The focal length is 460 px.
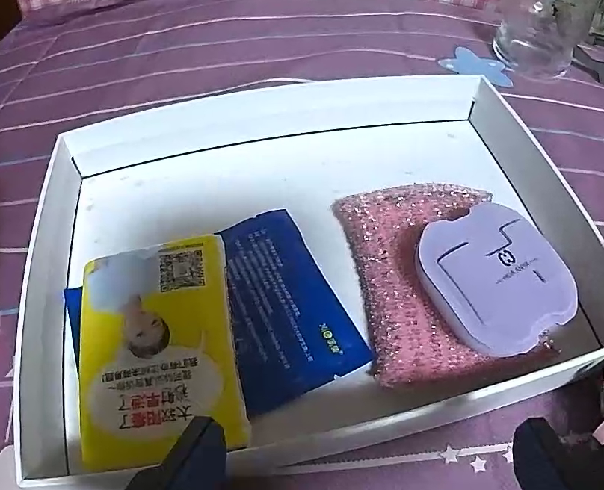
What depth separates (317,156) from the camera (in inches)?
10.79

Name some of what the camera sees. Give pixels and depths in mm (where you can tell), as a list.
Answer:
- white tray [48,278]: 202 mm
- glass [541,21]
- blue pack [287,305]: 207 mm
- yellow pack [160,349]: 172 mm
- pink cloth [395,264]: 205 mm

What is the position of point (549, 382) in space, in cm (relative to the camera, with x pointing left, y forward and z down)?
(-9.9, 15.9, 5.4)

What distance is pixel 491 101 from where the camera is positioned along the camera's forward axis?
263mm

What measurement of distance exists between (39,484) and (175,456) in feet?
0.286

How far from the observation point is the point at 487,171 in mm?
266

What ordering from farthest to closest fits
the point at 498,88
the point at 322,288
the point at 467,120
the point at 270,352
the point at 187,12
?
1. the point at 187,12
2. the point at 498,88
3. the point at 467,120
4. the point at 322,288
5. the point at 270,352

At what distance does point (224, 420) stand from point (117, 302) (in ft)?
0.233

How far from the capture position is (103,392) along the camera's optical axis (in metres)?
0.161

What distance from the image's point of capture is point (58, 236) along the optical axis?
224mm

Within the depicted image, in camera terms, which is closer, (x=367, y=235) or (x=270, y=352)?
(x=270, y=352)

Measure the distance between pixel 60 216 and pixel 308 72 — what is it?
8.19 inches

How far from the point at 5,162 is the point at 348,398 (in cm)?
30.7

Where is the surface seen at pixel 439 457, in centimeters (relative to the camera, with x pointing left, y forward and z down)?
(-5.5, 16.7, 8.7)

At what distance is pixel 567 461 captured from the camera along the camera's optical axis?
0.077 metres

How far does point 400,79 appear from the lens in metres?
0.267

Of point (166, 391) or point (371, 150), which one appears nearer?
point (166, 391)

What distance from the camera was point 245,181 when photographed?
263mm
